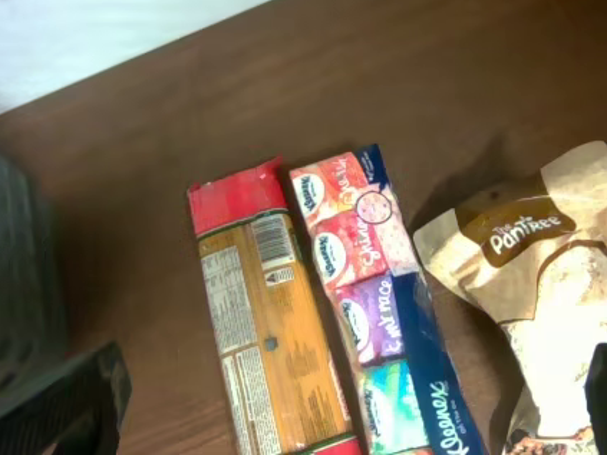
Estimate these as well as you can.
In the wrist view, the vertical jog that puts the tool tip in line with the multicolour pack at (x=418, y=419) is 7 inches down.
The multicolour pack at (x=418, y=419) lies ahead of the gripper tips, along the gripper axis, by 5 inches.
